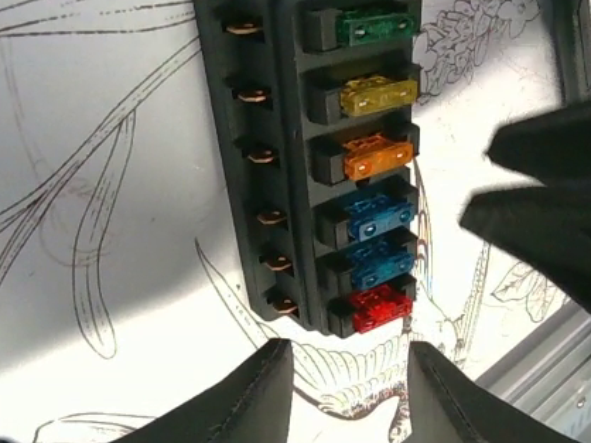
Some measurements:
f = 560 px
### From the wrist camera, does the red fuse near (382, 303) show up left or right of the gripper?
right

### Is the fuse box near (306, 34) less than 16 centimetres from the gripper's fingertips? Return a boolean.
true

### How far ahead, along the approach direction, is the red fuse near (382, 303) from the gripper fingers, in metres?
0.017 metres

